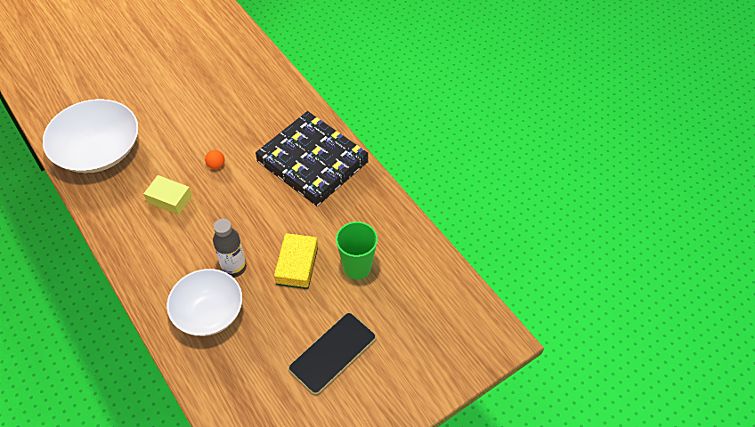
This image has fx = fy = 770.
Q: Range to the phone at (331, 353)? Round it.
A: 1.3m
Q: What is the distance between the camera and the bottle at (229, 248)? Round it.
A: 1.4m
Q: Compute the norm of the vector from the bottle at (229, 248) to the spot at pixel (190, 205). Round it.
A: 0.2m
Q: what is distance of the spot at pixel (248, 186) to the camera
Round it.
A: 1.6m
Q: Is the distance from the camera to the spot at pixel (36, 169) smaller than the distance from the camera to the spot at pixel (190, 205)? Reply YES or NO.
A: NO
